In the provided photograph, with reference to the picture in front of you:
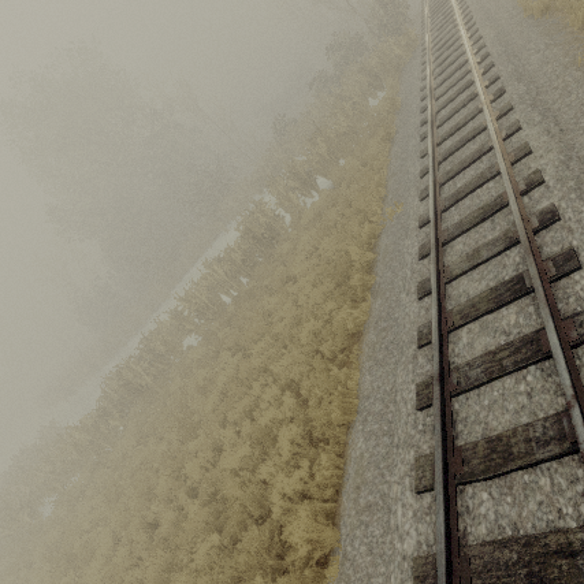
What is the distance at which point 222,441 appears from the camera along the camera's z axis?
11186 mm

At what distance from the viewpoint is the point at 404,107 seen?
15404 millimetres

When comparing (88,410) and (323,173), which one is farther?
(88,410)

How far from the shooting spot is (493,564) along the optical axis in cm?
384

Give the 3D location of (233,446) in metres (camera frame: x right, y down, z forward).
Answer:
(-1.27, 3.51, 10.66)

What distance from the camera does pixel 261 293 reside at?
1603 cm

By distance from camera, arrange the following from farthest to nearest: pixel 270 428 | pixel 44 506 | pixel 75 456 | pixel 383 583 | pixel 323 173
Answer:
pixel 44 506
pixel 75 456
pixel 323 173
pixel 270 428
pixel 383 583

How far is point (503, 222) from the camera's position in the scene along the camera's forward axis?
6504mm

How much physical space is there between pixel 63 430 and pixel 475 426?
105 feet

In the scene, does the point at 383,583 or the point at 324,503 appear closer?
the point at 383,583

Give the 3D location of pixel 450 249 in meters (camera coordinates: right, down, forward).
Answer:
(2.77, -0.75, 7.27)

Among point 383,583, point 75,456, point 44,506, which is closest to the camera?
point 383,583

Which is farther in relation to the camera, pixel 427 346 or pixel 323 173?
pixel 323 173

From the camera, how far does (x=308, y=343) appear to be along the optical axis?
34.0 feet

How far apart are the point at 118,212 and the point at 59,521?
26223mm

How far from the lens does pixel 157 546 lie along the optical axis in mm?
10101

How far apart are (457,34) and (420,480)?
642 inches

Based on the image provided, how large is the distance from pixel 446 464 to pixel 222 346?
11.4 meters

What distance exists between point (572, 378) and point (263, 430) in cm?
641

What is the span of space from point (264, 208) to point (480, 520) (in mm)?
16747
